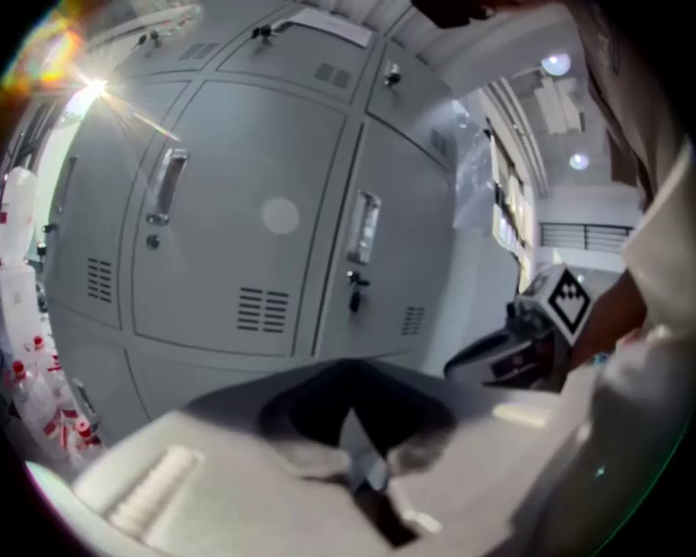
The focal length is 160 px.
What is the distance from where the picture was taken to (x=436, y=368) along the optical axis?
395mm

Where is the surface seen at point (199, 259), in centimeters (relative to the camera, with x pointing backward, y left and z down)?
(-16.7, 19.5, -2.5)

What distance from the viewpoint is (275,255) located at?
21.0cm

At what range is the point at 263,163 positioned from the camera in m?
0.182

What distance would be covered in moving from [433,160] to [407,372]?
43.0cm

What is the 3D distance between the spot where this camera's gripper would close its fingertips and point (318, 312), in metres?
0.148

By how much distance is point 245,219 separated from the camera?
186mm

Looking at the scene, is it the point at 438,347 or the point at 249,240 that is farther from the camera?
the point at 438,347

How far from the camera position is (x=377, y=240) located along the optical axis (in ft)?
0.885

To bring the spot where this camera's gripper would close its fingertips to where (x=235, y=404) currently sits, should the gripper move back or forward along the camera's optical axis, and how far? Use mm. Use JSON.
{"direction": "back", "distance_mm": 67}

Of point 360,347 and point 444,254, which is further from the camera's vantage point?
point 444,254

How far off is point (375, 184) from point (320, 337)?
0.272m

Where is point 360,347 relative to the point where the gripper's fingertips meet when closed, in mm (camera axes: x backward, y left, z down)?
(-175, -11, 73)

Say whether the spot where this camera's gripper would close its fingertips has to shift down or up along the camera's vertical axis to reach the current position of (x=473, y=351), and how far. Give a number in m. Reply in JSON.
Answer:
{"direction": "down", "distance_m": 0.046}

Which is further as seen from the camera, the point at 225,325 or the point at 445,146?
the point at 445,146

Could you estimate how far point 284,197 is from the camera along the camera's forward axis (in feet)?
0.664

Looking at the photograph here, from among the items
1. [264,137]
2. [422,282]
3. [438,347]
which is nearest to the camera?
[264,137]

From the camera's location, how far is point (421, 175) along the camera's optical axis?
0.973 ft

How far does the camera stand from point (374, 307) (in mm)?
285

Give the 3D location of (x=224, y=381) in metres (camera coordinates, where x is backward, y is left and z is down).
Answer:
(-0.194, 0.197, 0.161)

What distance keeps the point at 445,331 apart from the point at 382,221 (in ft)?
1.095

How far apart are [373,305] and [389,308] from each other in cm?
3.9

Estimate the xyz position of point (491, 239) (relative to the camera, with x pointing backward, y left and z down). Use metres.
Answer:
(-0.378, -0.403, -0.112)

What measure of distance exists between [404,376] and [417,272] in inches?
10.78

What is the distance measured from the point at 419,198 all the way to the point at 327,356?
347 millimetres

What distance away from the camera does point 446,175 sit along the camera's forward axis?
331mm

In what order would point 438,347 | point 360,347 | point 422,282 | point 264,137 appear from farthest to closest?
1. point 438,347
2. point 422,282
3. point 360,347
4. point 264,137
